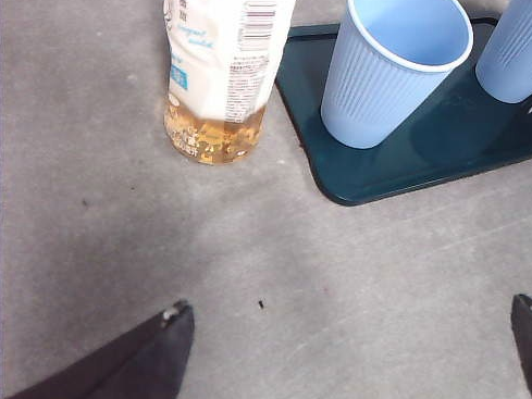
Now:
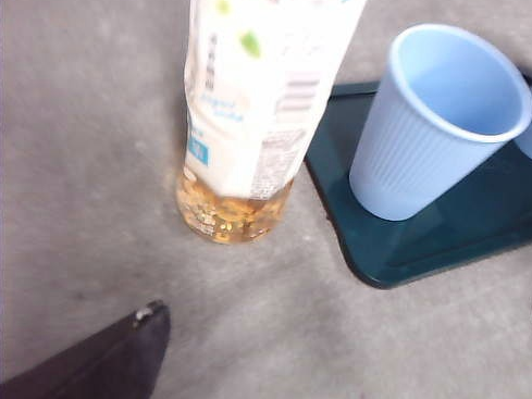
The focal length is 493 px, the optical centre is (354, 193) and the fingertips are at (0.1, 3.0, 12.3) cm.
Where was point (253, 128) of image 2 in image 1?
[222, 54]
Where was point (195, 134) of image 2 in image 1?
[175, 61]
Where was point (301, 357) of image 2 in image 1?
[274, 257]
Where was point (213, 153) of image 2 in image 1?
[191, 79]
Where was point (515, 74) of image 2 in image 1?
[460, 11]
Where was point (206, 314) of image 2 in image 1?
[193, 221]
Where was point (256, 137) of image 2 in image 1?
[225, 62]
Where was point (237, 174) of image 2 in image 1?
[212, 97]
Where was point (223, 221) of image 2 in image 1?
[206, 144]
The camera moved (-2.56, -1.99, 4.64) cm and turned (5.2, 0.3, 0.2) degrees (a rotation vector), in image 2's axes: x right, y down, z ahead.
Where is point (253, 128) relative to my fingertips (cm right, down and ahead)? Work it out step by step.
Match in image 1: (222, 54)
Lens distortion: small
Without the rotation = (222, 54) rotated by (-5.2, -0.3, -0.2) degrees = (222, 102)
Shift in x = 222 - 253 = -31 px
Pixels from centre = 222 - 354 = -132 px
Depth = (focal length * move right - pixels from centre * move ahead) / shift = (493 * (-2.56) - (-132) * 4.64) / (-31) = (-1262.08 - (-612.48)) / (-31) = -649.6 / (-31) = 21.0 cm
Right of the camera = (x - centre x) * depth / focal length = (253 - 354) * 21.0 / 493 = -4.3 cm
Down from the camera = (y - centre y) * depth / focal length = (128 - 193) * 21.0 / 493 = -2.8 cm
From the fingertips = (right, down, depth) - fingertips = (-4.3, -2.8, 21.0) - (0.1, 3.0, 12.3) = (-4.4, -5.8, 8.7) cm
Would the fingertips close on that exact spot? no
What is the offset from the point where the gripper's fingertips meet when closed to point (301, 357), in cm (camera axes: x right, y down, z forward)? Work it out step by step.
Match in image 1: (274, 257)
Lens distortion: small
Without the rotation = (274, 257) rotated by (-5.2, -0.3, -0.2) degrees = (270, 304)
Shift in y = 304 - 357 = -53 px
Pixels from centre = 304 - 193 = 111 px
Depth = (focal length * move down - pixels from centre * move ahead) / shift = (493 * (-1.99) - 111 * 4.64) / (-53) = (-981.07 - 515.04) / (-53) = -1496.11 / (-53) = 28.2 cm
Right of the camera = (x - centre x) * depth / focal length = (301 - 354) * 28.2 / 493 = -3.0 cm
Down from the camera = (y - centre y) * depth / focal length = (357 - 193) * 28.2 / 493 = 9.4 cm
From the fingertips = (right, down, depth) - fingertips = (-3.0, 9.4, 28.2) - (0.1, 3.0, 12.3) = (-3.1, 6.4, 15.9) cm
Would the fingertips close on that exact spot? no
